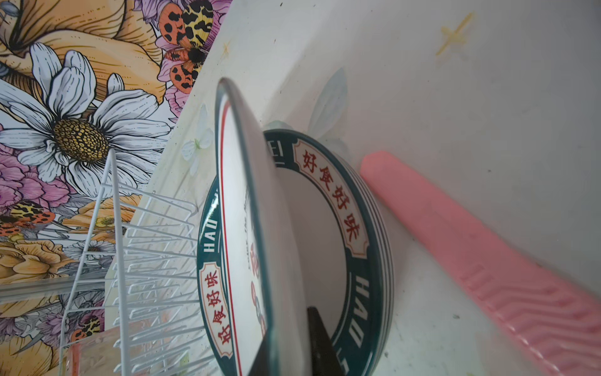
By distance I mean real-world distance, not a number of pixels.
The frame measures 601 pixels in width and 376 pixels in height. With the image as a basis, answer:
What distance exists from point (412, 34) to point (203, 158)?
30.3cm

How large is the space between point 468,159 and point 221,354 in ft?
0.773

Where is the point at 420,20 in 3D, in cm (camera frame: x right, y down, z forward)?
(8.6, -11.4, 14.4)

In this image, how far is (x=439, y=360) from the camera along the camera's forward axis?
12.0cm

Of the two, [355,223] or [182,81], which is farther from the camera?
[182,81]

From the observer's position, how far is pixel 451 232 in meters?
0.113

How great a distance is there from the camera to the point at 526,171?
0.345 ft

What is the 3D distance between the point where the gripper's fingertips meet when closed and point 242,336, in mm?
104

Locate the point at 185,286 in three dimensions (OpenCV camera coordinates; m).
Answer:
(-0.175, 0.131, 0.339)

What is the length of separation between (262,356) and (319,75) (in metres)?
0.207

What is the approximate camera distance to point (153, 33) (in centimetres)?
33.7

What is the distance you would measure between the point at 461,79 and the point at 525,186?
6.7 cm

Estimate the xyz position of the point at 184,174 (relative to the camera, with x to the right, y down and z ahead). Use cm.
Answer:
(-20.2, -4.3, 38.5)

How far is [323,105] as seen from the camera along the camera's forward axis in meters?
0.191

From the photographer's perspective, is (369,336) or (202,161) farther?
(202,161)

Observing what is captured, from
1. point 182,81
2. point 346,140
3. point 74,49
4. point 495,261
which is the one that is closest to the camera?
point 495,261

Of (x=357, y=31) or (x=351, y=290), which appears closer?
(x=351, y=290)

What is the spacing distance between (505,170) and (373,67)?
10.8cm

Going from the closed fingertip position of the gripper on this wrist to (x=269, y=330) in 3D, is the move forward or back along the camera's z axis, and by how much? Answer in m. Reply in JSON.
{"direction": "back", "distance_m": 0.021}

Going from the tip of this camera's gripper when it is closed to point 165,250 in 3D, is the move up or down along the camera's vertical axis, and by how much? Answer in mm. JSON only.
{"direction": "down", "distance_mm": 43}

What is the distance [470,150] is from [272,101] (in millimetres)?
191

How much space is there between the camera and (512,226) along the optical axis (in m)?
0.106

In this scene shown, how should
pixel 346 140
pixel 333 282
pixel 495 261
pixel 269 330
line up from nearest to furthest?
pixel 269 330 < pixel 495 261 < pixel 333 282 < pixel 346 140

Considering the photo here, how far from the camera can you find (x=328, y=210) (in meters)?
0.145

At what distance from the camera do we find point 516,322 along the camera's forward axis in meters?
0.094

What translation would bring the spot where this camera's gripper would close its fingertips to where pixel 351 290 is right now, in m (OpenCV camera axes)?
(0.035, 0.001, 0.032)

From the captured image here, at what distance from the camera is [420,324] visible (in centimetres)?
12.8
